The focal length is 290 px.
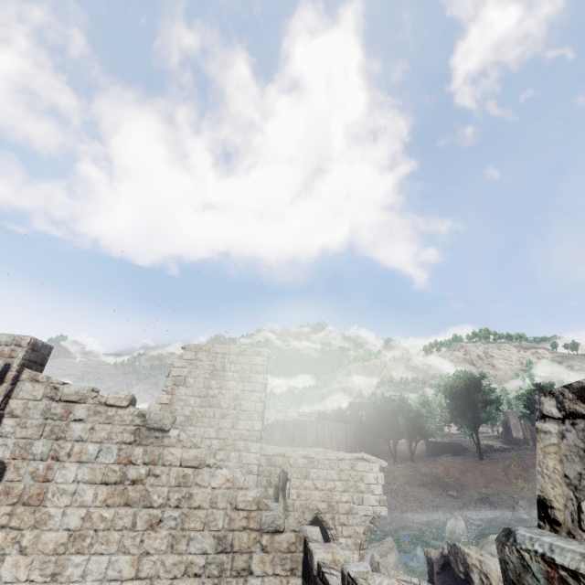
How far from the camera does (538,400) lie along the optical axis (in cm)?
178

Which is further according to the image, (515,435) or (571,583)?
(515,435)

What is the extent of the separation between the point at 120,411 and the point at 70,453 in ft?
4.66

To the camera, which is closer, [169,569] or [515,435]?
[169,569]

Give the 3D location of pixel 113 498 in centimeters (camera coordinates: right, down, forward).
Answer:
(-464, 536, 760)

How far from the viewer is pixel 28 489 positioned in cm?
730

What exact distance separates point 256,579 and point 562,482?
30.4 ft

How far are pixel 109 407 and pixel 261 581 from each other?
623 cm

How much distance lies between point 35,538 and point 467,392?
49724mm

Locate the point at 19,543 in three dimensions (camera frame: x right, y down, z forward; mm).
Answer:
(-6413, 5897, 6875)

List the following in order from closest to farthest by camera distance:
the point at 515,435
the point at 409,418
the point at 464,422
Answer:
the point at 464,422
the point at 409,418
the point at 515,435

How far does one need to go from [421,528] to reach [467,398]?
21.5 metres

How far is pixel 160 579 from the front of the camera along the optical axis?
7.18 m

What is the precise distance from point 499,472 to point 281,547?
140ft

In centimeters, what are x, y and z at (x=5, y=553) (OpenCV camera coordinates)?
(-662, 603, 676)

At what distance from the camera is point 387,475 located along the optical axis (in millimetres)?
38625

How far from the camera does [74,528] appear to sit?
7.19 meters

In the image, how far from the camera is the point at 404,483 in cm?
3716

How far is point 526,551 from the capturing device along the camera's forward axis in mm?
1304

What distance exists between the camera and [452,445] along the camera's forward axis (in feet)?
168

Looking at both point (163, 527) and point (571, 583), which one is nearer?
point (571, 583)

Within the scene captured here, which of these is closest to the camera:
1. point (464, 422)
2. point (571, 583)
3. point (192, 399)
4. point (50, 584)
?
point (571, 583)

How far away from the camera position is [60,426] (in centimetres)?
799
